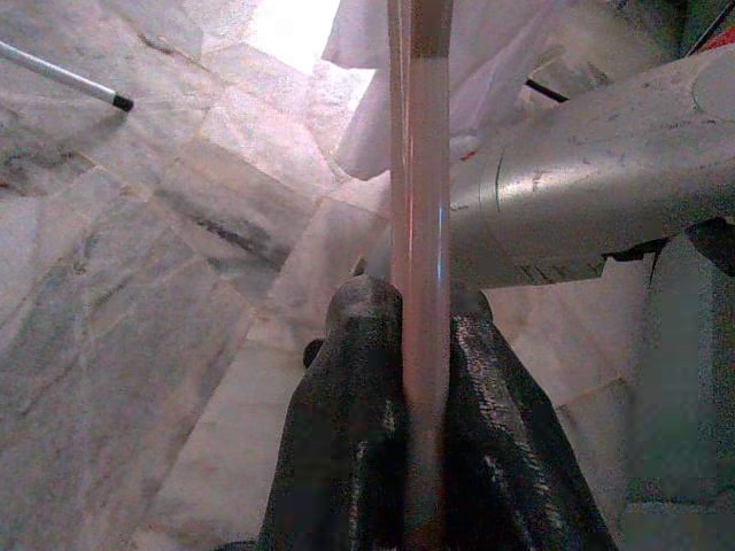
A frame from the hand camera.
Between the pink bar near (418, 231) and the point at (317, 274), the one that lies farther from the camera is the point at (317, 274).
The distance between the camera and the point at (101, 187) comes out to 75.8 centimeters.
The distance between the camera and the point at (231, 285) comes out to 74.6 centimeters.
Depth comparison of the point at (312, 20) and the point at (428, 278): the farther is the point at (312, 20).
The distance between the camera and the point at (706, 131) comes out to 18.4 centimeters.
A string stretched from the pink bar near (418, 231) to the point at (312, 20) would measure 115.8 centimeters.
The actual distance between the point at (231, 285) and the point at (706, 131) is close to 67.2 centimeters.
